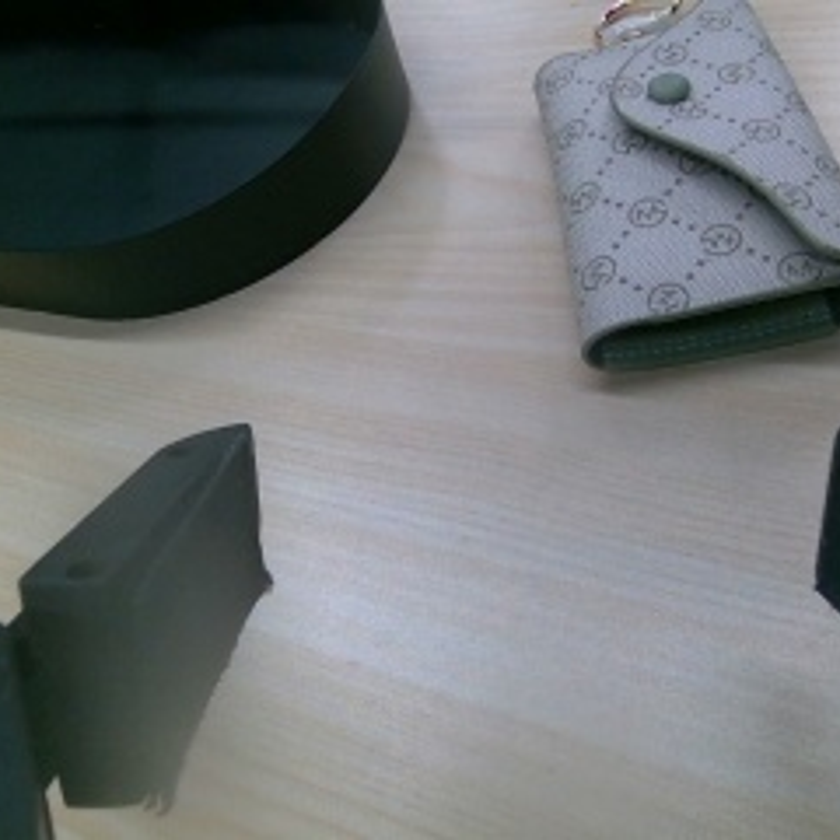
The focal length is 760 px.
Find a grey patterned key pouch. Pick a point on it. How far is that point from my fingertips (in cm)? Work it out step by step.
Where the fingertips would meet: pixel (531, 463), depth ≈ 11.2 cm
Grey patterned key pouch: pixel (701, 194), depth ≈ 17.0 cm
Forward = object depth - fingertip depth = 17.0 - 11.2 = 5.8 cm
Right of the fingertips ≈ 4.3 cm
Down from the fingertips ≈ -5.7 cm
Distance = √(forward² + right² + down²) = √(5.8² + 4.3² + (-5.7)²) = 9.2 cm
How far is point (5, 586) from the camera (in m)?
0.183
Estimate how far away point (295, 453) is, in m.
0.186
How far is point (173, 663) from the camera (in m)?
0.074
